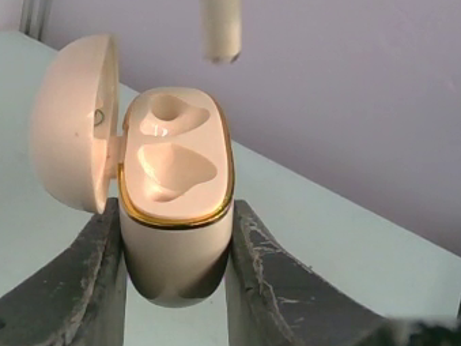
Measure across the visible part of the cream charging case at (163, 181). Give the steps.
Actual size ≈ 4.9 cm
Opposite edges: (54, 60), (225, 250)
Size in pixels = √((225 - 54)² + (250 - 60)²) = 256 px
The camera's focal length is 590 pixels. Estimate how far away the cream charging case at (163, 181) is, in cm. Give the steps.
Depth = focal length · actual size / size in pixels = 590 · 4.9 / 256 = 11.3 cm
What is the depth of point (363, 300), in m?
0.54
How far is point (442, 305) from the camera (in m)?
0.57
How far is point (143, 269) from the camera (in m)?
0.11
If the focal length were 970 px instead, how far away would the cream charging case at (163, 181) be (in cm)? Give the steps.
Depth = focal length · actual size / size in pixels = 970 · 4.9 / 256 = 18.6 cm
